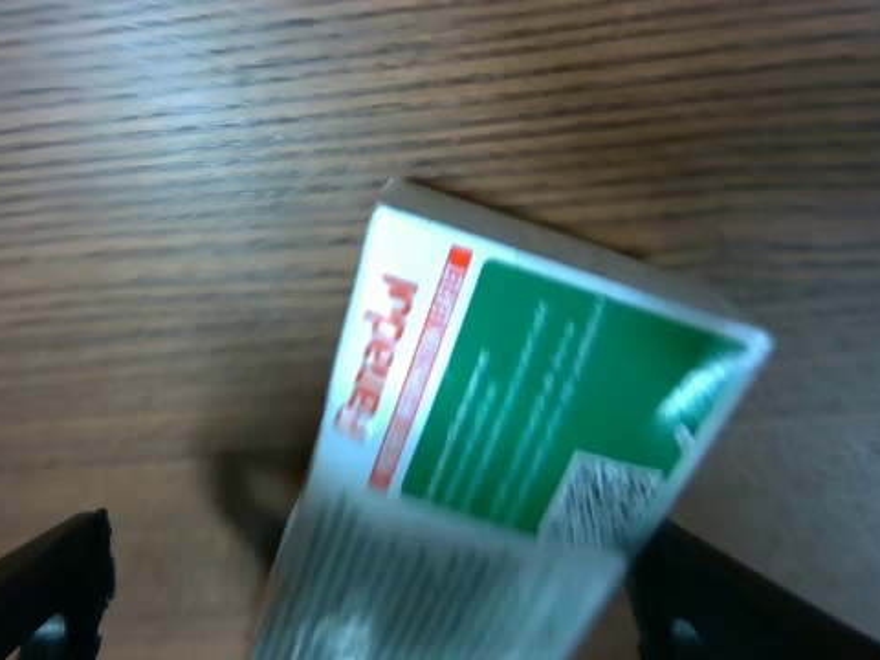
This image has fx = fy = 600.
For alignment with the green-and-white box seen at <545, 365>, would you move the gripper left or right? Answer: right
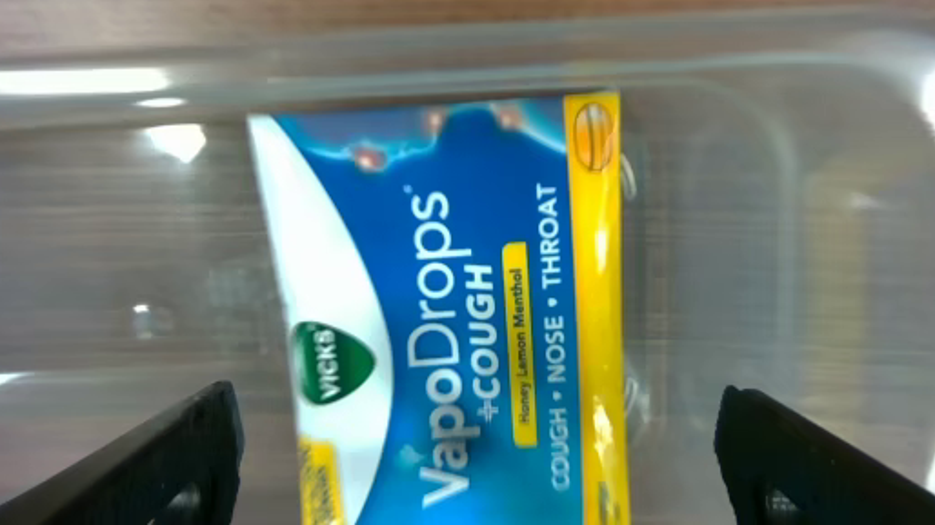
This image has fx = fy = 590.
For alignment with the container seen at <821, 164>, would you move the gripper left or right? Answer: right
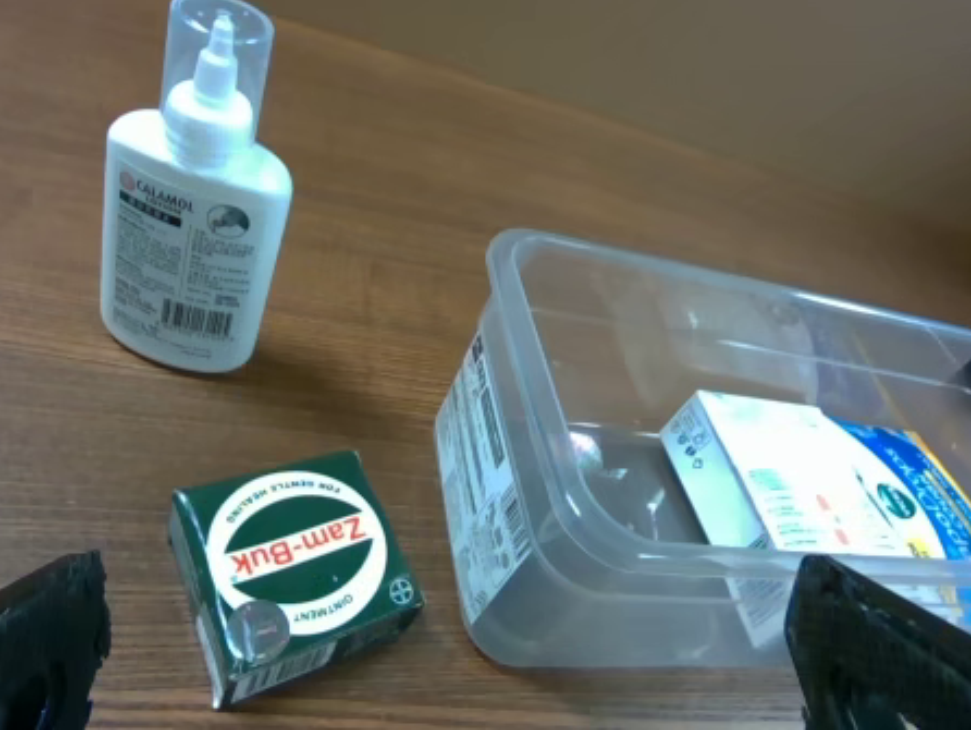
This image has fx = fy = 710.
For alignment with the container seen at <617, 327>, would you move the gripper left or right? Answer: right
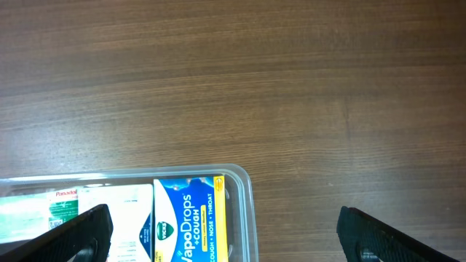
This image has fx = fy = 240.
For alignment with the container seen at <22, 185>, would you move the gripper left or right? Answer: left
